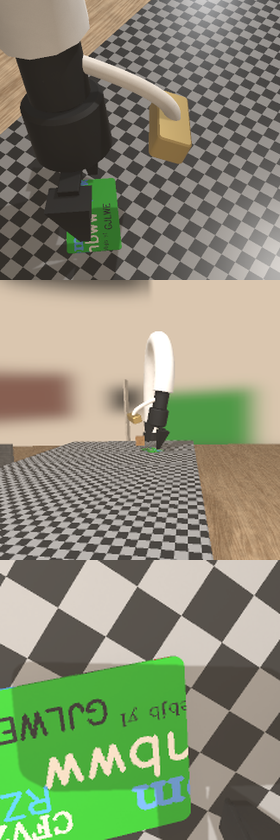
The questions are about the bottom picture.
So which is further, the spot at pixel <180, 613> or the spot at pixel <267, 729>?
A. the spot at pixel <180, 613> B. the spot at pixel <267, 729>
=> B
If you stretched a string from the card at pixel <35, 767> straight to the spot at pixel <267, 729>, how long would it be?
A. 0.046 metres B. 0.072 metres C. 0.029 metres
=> B
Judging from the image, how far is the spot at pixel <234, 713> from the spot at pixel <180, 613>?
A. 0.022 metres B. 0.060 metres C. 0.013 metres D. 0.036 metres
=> D
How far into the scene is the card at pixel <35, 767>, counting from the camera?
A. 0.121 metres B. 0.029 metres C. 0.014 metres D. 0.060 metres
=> A
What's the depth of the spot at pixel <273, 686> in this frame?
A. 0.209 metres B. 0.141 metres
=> B
